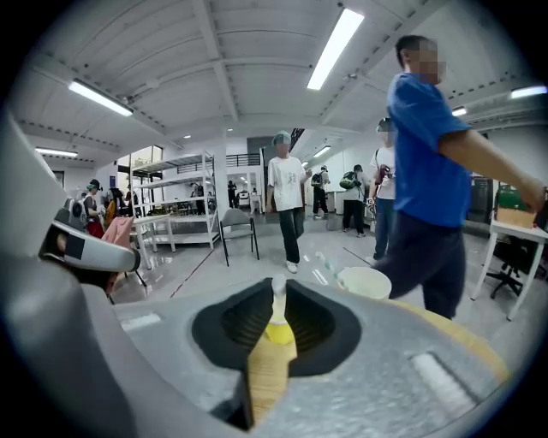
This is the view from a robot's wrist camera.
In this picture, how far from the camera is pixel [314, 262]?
192 cm
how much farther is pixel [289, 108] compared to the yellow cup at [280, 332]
238 cm
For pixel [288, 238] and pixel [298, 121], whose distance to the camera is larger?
pixel [298, 121]
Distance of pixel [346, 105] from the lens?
223 cm
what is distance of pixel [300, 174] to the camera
162 cm
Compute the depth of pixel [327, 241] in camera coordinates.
263 cm
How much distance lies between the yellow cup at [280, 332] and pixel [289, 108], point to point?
362 cm
